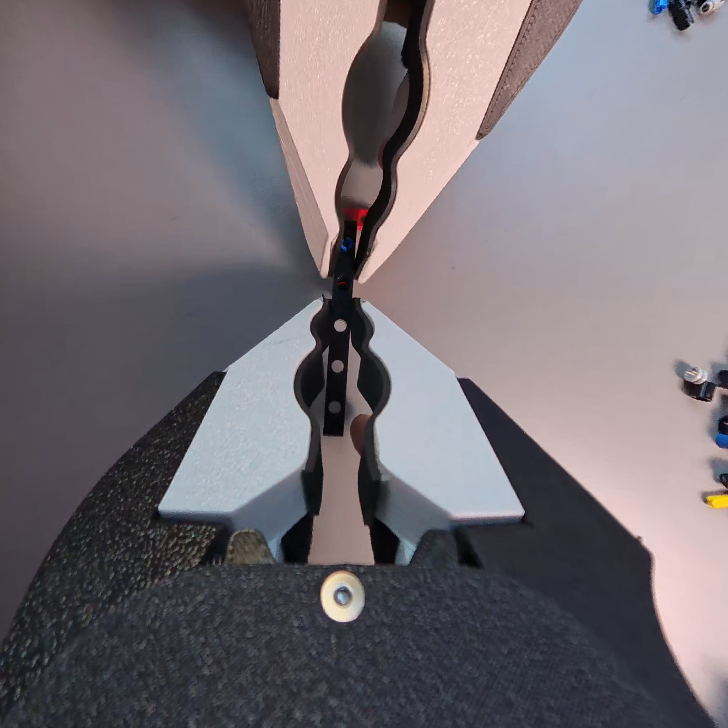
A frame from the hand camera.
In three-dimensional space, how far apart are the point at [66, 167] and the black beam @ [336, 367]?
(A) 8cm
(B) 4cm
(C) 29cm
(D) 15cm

(D)

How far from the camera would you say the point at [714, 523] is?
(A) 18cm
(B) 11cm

(A)

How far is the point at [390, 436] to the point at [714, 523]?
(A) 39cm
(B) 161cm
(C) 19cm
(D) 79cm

(C)

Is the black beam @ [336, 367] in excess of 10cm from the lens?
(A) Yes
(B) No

(A)

